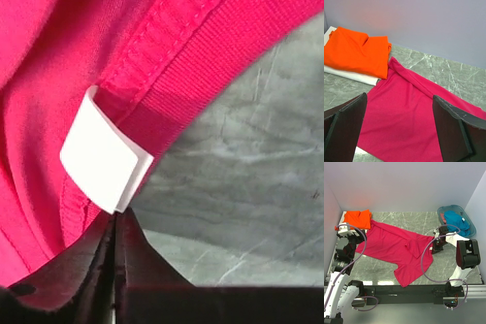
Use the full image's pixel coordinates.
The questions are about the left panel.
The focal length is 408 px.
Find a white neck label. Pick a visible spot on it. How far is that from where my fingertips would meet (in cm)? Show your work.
Where the fingertips would meet: pixel (117, 215), depth ≈ 14.9 cm
White neck label: pixel (105, 162), depth ≈ 12.1 cm
Forward = object depth - fingertip depth = 12.1 - 14.9 = -2.8 cm
Right of the fingertips ≈ -0.3 cm
Down from the fingertips ≈ -1.9 cm
Distance = sqrt(forward^2 + right^2 + down^2) = sqrt((-2.8)^2 + (-0.3)^2 + (-1.9)^2) = 3.4 cm
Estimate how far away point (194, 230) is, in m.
0.142
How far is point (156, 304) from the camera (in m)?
0.033
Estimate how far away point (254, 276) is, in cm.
14.5
